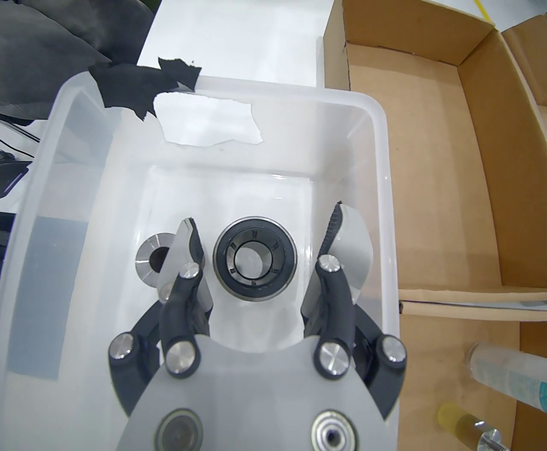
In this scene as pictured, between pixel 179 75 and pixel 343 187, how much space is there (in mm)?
131

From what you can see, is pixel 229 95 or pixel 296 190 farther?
pixel 296 190

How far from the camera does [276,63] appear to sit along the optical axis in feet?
0.814

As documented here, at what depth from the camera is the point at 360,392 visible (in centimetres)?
5.0

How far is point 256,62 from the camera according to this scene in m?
0.247

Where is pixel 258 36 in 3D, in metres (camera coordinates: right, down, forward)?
(-0.012, -0.238, 0.257)

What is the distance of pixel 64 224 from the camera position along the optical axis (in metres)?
0.121

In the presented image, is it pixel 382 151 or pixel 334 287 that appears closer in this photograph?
pixel 334 287

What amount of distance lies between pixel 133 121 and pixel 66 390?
234 millimetres

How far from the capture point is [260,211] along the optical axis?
0.667 feet

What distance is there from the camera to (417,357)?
0.582 ft

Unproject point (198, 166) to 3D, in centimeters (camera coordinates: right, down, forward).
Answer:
(-7.1, -5.1, 20.6)

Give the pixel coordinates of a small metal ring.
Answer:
(154, 260)

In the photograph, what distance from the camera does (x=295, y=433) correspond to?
4.3 cm

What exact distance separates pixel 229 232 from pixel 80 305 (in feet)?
0.536

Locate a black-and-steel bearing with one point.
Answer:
[255,260]

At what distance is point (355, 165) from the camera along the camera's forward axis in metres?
0.138

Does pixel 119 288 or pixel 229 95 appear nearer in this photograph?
pixel 229 95

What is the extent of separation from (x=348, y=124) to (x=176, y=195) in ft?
0.540
